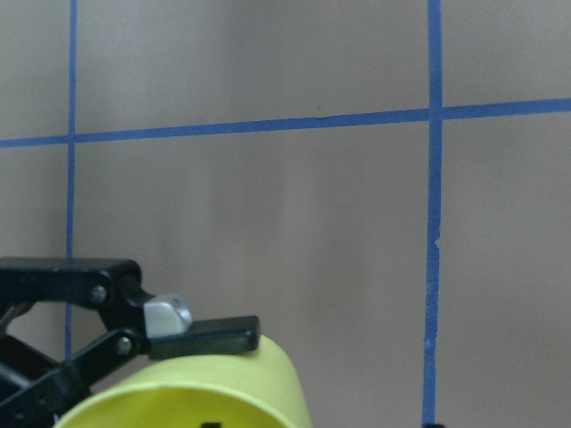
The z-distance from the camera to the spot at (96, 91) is 46.5 centimeters.
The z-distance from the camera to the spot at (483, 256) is 32.0 centimeters.
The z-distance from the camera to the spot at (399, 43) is 34.3 centimeters.
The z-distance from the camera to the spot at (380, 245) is 35.0 centimeters.
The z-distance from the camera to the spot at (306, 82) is 37.3 centimeters.
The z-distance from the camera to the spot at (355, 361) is 35.8 centimeters.
